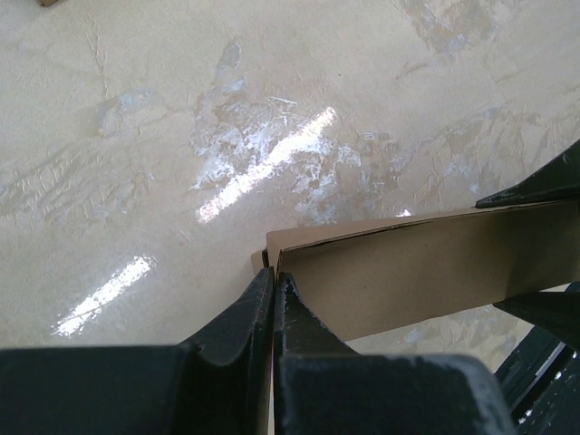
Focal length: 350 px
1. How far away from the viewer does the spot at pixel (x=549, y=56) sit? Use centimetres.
The spot at pixel (x=549, y=56) sits about 32 cm away.
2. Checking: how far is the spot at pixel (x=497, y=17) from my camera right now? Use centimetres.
Maybe 32 cm.
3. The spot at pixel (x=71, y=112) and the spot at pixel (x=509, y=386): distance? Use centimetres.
Somewhere around 40 cm.
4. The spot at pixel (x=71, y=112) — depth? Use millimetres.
It's roughly 242 mm from the lens.
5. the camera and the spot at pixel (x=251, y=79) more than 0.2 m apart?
yep
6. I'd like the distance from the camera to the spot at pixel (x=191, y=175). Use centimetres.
About 25 cm.
